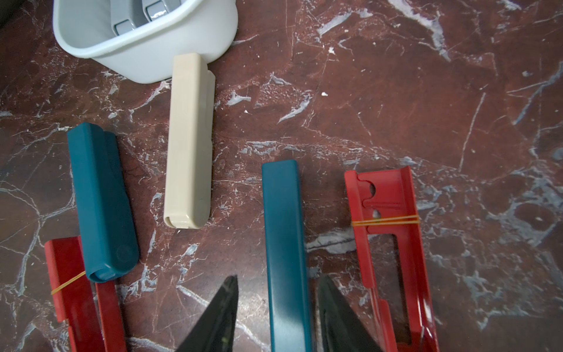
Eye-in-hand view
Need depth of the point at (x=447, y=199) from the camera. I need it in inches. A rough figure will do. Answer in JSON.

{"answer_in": 6}

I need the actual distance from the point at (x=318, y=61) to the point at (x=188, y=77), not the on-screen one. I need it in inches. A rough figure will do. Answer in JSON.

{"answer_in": 5}

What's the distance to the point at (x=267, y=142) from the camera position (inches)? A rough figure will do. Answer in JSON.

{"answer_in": 7}

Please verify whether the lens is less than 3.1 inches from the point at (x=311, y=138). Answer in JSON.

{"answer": false}

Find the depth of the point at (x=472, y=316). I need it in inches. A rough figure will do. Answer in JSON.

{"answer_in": 5}

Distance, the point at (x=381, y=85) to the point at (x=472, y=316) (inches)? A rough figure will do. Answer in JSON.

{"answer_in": 7}

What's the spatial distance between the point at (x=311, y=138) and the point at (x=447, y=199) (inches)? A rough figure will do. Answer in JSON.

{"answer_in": 4}

